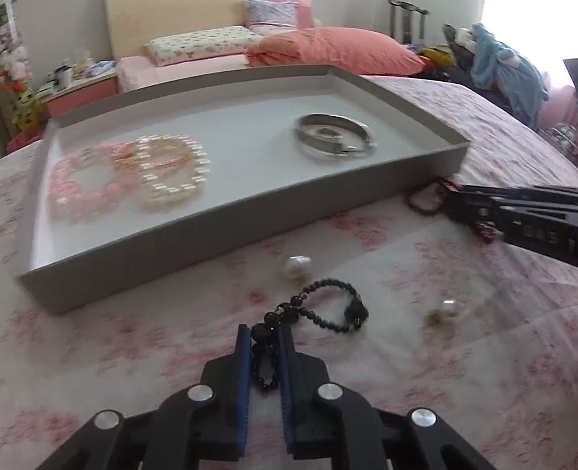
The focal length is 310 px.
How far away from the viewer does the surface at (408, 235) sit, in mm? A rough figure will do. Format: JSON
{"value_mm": 183}
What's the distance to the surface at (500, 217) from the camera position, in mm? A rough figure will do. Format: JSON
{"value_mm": 140}
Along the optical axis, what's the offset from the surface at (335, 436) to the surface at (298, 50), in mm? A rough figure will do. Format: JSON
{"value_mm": 971}
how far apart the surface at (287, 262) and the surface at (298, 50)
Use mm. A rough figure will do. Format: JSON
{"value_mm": 1147}
